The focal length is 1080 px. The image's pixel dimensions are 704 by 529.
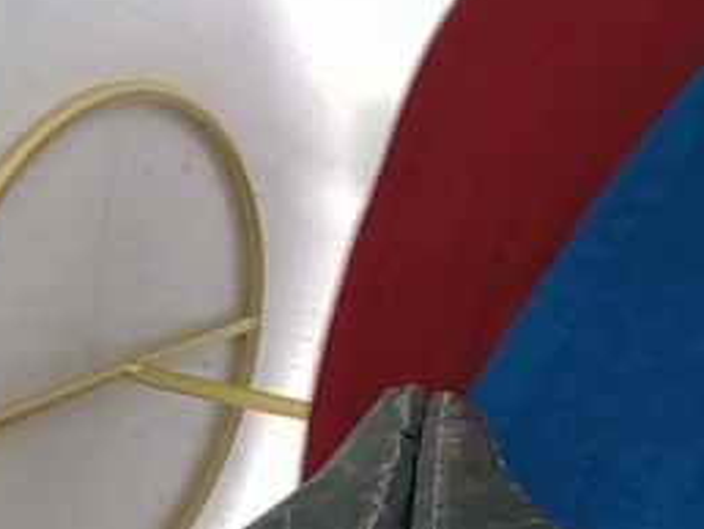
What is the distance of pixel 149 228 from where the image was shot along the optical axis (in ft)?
0.946

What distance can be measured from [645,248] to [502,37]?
0.147 ft

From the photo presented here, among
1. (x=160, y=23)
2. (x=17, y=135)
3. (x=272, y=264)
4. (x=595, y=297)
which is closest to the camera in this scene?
(x=595, y=297)

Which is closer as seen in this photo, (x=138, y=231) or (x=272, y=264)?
(x=138, y=231)

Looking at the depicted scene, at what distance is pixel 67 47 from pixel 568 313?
138mm

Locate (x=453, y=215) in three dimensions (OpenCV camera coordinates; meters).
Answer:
(0.017, -0.008, 0.179)

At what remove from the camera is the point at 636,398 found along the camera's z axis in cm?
16.7

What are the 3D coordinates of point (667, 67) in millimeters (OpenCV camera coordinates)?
(53, -33, 178)

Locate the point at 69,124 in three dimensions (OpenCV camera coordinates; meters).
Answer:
(-0.063, -0.031, 0.252)

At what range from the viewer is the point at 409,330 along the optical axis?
177mm

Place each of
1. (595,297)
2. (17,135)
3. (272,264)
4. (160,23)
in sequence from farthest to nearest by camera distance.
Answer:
(272,264)
(160,23)
(17,135)
(595,297)

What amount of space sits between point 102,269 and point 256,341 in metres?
0.089

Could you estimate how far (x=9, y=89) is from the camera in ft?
0.765

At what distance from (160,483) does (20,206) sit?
108 mm

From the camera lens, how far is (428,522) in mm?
95

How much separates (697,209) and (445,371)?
0.049 meters

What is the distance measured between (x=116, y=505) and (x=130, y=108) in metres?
0.107

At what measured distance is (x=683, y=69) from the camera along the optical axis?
17.8 centimetres

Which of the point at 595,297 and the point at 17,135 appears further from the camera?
the point at 17,135

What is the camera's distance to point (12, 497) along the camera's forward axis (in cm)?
25.7

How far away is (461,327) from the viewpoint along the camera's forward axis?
175 mm

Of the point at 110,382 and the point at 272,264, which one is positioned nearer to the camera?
the point at 110,382

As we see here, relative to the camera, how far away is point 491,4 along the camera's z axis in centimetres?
18.6
